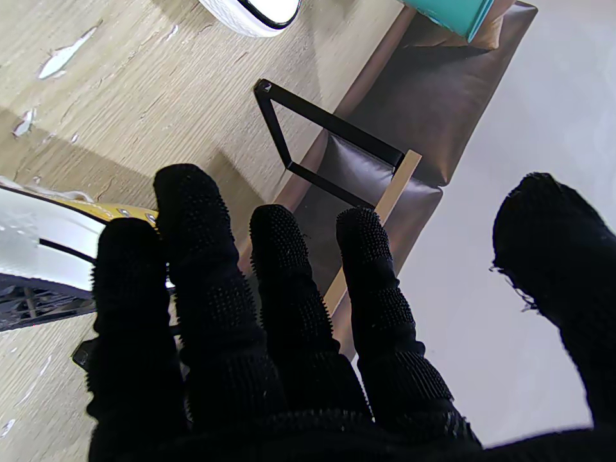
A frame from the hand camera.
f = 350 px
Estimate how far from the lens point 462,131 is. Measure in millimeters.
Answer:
543 mm
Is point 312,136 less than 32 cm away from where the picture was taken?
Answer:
Nope
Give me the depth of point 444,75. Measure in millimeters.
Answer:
575 mm
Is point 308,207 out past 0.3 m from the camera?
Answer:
Yep
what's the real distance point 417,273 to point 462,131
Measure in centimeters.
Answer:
23.6 cm
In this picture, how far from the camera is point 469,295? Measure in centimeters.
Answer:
47.5 cm
